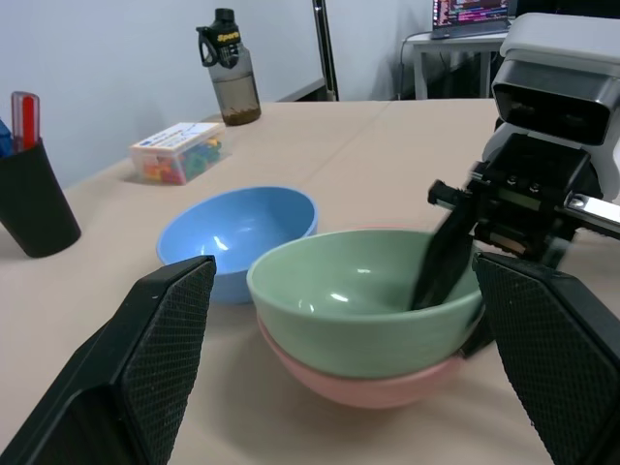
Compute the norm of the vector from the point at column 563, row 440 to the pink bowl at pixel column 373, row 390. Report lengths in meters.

Around 0.118 m.

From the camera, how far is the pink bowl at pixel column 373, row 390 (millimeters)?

Around 178 mm.

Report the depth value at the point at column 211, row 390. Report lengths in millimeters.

Around 249 mm.

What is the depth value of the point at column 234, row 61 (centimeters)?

Around 71.0 cm.

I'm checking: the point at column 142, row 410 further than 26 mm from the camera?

Yes.

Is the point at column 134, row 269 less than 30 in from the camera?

Yes.

